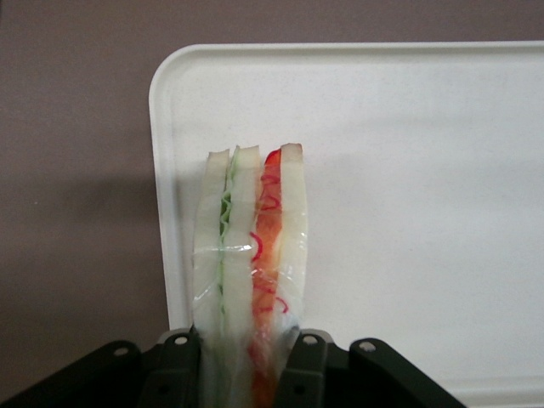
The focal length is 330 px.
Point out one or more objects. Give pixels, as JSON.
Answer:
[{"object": "clear-wrapped sandwich", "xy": [250, 263]}]

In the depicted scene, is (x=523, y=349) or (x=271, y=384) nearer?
(x=271, y=384)

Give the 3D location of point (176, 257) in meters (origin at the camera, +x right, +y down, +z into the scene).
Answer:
(-0.069, 0.035, 0.234)

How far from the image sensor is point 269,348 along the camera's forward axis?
114mm

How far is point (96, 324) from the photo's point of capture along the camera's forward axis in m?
0.245

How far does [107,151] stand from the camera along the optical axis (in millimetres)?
222

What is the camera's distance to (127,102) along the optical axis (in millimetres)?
217

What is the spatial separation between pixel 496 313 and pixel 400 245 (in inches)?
3.83

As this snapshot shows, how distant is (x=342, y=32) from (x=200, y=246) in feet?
0.552

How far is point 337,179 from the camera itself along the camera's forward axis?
0.230 metres

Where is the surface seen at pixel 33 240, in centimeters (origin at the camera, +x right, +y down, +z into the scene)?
(-17.0, 2.3, 23.2)

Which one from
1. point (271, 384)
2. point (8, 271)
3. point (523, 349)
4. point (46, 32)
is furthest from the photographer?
point (523, 349)

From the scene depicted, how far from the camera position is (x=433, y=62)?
21.7 cm

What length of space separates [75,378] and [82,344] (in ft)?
0.601

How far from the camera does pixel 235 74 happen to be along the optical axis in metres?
0.214

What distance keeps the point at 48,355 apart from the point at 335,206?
9.58 inches

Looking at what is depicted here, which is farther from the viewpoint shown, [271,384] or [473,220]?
[473,220]

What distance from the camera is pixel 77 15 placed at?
0.675 ft
